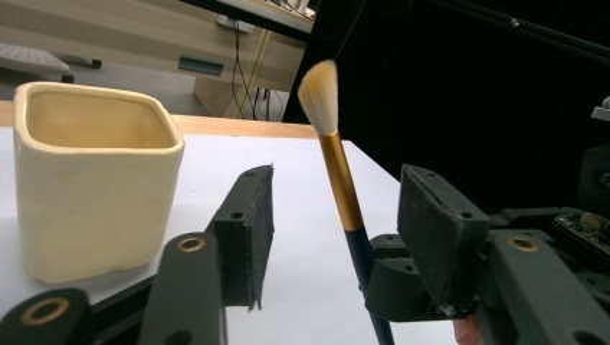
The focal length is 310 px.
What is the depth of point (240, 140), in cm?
47.3
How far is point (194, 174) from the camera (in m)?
0.360
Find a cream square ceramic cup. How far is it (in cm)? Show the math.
Position in the image: (98, 137)
Edge pixels: (98, 88), (98, 275)
Size in pixels = 275 - 88 = 187 px
Actual size ≈ 12.8 cm
Depth = focal length · actual size / size in pixels = 310 · 12.8 / 187 = 21.2 cm
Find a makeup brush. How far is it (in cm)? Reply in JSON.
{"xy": [318, 92], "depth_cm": 8.9}
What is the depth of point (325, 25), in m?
1.356
